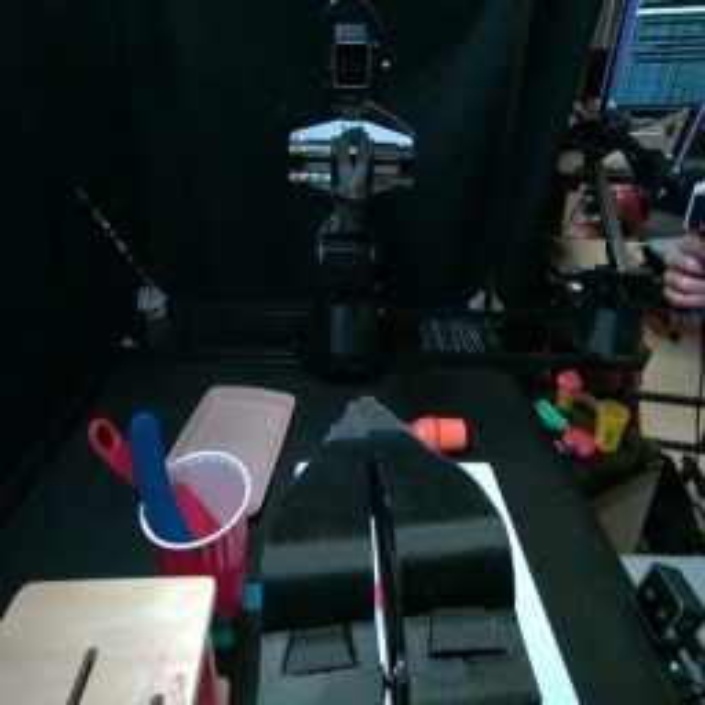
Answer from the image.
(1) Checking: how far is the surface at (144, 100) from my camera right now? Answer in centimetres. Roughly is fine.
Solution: Roughly 80cm from the viewpoint.
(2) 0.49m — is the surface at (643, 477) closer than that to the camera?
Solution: no
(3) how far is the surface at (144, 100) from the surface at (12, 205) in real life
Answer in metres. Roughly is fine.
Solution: Around 0.33m, point to point.
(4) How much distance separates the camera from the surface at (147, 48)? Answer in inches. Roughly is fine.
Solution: The surface at (147, 48) sits about 30in away.
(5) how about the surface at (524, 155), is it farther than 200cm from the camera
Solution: no
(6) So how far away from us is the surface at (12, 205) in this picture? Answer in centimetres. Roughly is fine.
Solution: The surface at (12, 205) sits about 55cm away.
